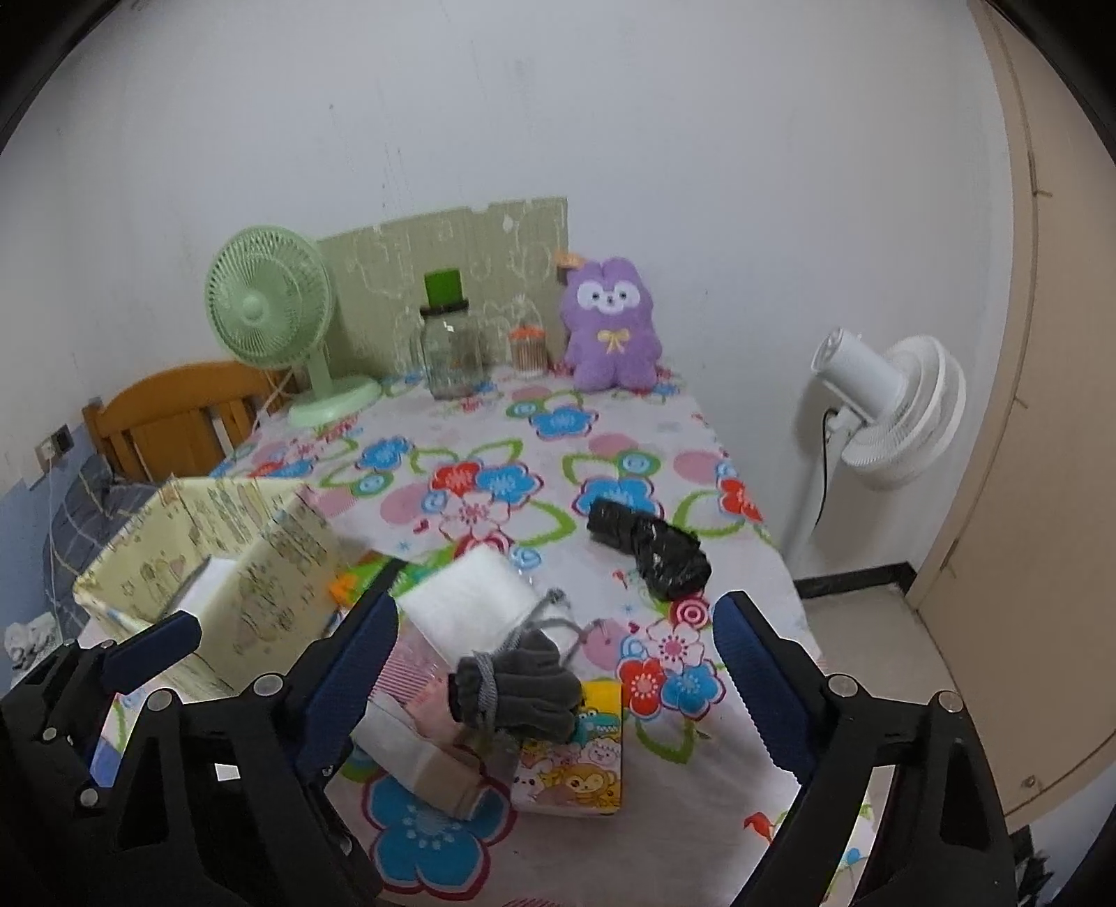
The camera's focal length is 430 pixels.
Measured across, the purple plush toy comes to five inches.
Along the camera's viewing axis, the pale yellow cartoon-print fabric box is nine inches out.
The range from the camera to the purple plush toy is twenty-two inches.
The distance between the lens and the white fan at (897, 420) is twenty inches.
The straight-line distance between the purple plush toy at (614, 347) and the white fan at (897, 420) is eighteen inches.
